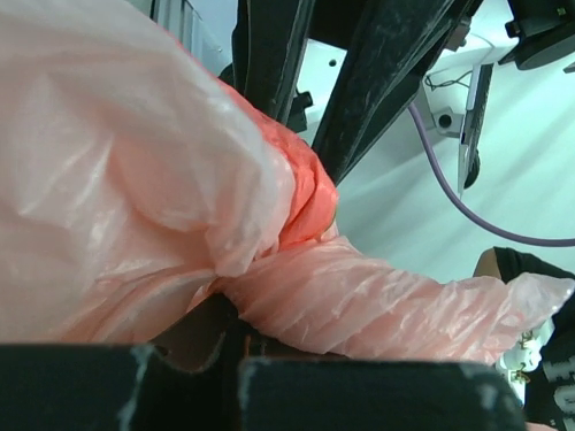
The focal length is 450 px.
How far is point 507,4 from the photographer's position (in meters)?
0.389

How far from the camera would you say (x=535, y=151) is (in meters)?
1.176

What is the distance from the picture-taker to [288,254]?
9.8 cm

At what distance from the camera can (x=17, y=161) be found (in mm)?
94

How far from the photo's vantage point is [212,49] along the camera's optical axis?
68.5cm

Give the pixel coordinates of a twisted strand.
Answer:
(390, 299)

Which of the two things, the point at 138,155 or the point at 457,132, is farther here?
the point at 457,132

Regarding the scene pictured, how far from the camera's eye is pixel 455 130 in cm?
81.5

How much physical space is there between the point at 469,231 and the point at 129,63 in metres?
1.512

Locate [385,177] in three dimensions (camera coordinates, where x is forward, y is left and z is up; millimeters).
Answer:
(1211, -262, 101)

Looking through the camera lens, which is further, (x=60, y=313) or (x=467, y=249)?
(x=467, y=249)

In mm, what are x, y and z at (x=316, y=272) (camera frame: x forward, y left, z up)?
(93, -6, -12)

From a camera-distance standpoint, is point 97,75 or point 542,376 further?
point 542,376

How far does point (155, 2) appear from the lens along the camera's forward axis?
0.567m

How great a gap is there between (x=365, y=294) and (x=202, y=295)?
3.9cm

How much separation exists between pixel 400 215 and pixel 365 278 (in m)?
1.309

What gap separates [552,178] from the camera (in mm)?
1267

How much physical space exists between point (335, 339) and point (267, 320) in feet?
0.046
